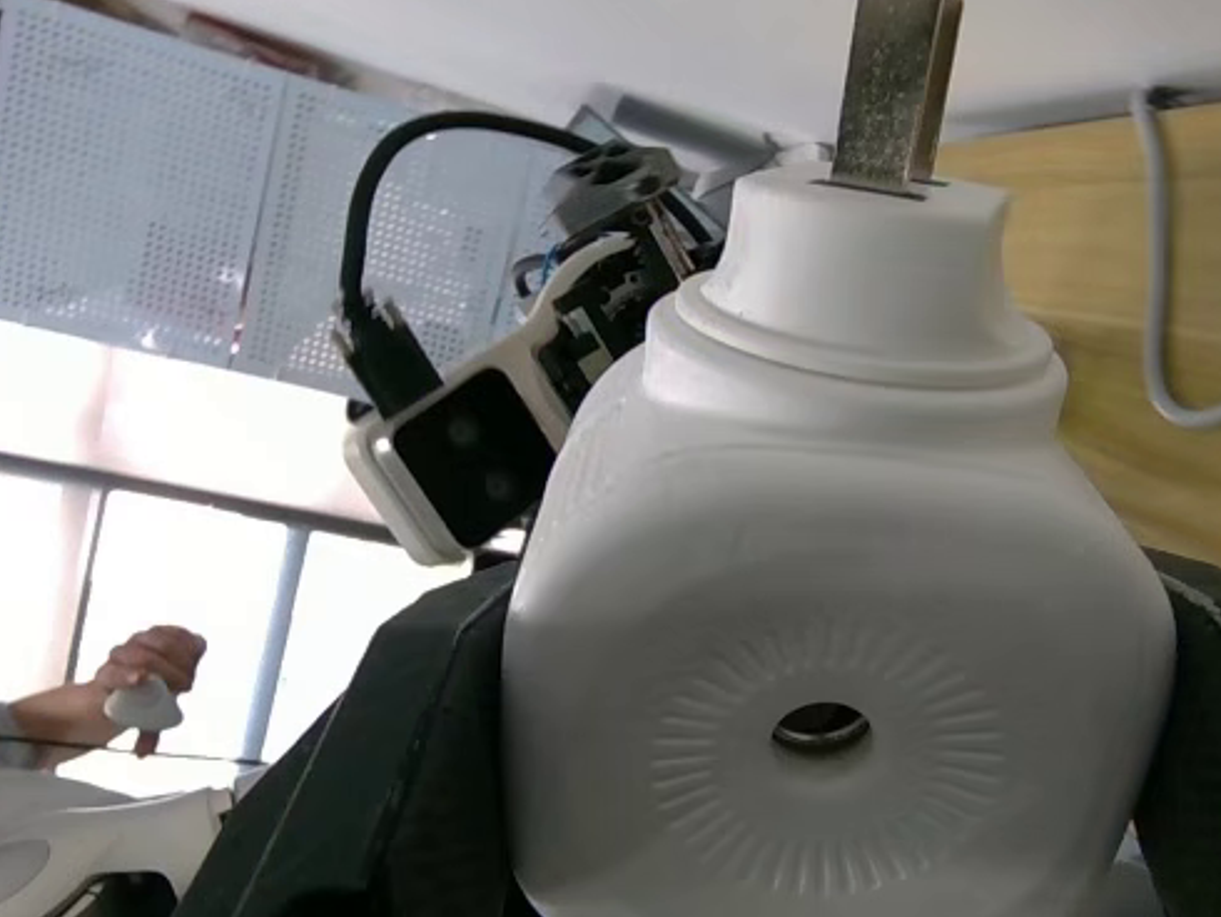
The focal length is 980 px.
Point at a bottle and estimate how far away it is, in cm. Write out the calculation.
Pixel: (838, 641)
Endpoints: (529, 546), (1172, 626)
Span in the image = sqrt((1172 - 529)^2 + (626 - 546)^2) = 648 px
True span ≈ 5.2 cm
Distance = focal length * true span / span in the image = 980 * 5.2 / 648 = 7.9 cm
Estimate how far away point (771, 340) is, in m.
0.078
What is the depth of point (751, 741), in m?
0.082
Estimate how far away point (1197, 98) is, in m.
0.441
